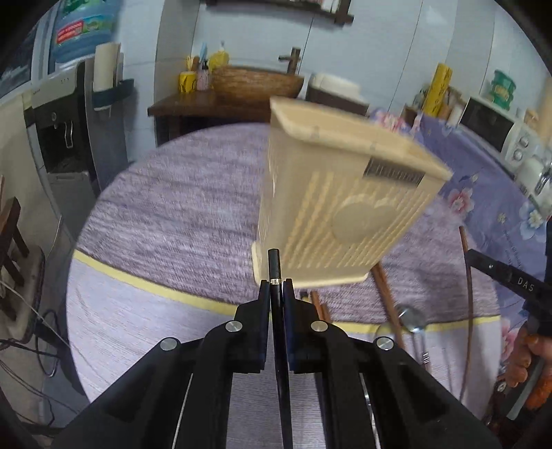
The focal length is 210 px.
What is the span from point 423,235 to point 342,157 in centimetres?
32.4

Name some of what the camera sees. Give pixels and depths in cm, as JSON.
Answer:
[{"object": "cream slatted plastic utensil holder", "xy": [341, 204], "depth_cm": 13.0}]

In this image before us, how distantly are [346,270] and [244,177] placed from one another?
0.21 metres

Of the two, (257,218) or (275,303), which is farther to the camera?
(257,218)

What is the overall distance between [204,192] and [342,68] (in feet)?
3.62

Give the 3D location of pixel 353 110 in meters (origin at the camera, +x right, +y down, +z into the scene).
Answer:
(0.269, -0.426, 0.617)

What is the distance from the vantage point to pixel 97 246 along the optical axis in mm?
184

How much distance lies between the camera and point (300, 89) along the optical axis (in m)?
0.70

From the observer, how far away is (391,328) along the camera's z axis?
0.620ft

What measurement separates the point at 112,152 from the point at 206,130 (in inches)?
21.74

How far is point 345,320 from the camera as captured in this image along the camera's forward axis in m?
0.19

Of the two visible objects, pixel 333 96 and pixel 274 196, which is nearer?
pixel 274 196

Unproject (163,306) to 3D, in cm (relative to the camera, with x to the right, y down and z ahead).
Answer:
(-10.4, 6.8, 16.6)

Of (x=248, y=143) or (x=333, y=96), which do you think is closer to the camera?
(x=248, y=143)

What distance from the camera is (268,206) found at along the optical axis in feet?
0.50

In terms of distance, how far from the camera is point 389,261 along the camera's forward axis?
26.1 cm

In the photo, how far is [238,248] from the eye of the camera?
0.751ft

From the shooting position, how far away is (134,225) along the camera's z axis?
0.710ft
